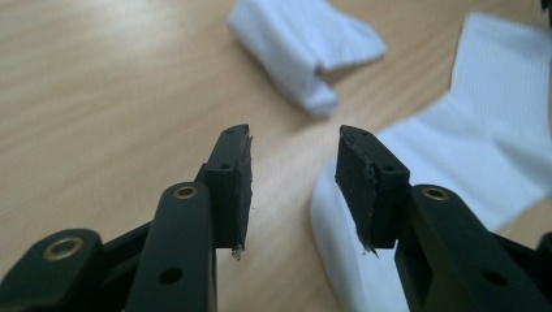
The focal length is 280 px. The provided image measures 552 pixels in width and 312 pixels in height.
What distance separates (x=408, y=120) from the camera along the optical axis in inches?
7.43

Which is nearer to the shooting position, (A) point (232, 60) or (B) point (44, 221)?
(B) point (44, 221)

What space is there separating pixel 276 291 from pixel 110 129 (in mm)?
128

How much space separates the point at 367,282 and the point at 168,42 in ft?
0.643

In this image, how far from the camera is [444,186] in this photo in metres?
0.168

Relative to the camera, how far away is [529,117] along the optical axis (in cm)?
20.2

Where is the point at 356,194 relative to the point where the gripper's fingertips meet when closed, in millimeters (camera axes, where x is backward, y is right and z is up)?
(15, 21, -17)

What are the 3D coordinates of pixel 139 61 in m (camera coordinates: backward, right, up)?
(-0.187, -0.091, 0.063)

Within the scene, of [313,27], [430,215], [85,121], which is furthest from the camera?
[313,27]

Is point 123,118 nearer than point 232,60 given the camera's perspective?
Yes

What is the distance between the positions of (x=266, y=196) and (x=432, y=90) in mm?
147

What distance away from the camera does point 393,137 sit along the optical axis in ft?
0.586

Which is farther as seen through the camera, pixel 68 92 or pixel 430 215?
pixel 68 92

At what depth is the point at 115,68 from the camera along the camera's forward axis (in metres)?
0.182

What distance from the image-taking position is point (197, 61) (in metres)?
0.192

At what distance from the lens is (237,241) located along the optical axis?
0.084 metres

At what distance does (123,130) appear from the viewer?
0.534 feet

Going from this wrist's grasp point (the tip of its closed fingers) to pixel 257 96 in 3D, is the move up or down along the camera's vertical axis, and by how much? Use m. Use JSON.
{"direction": "up", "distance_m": 0.034}

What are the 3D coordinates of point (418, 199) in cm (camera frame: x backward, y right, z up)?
(-7.2, 3.6, -1.1)

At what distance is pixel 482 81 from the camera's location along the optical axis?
214 millimetres

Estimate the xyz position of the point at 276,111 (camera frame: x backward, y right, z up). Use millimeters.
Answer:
(-181, 0, 29)

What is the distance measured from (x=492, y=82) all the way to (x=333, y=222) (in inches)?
6.92

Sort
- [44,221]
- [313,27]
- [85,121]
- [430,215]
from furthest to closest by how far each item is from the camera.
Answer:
[313,27]
[85,121]
[44,221]
[430,215]

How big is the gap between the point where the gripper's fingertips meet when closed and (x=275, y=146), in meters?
0.062

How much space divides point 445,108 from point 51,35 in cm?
27.4

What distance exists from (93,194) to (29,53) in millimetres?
112

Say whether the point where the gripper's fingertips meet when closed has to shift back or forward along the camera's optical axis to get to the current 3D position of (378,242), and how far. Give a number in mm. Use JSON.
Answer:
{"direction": "back", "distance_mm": 23}
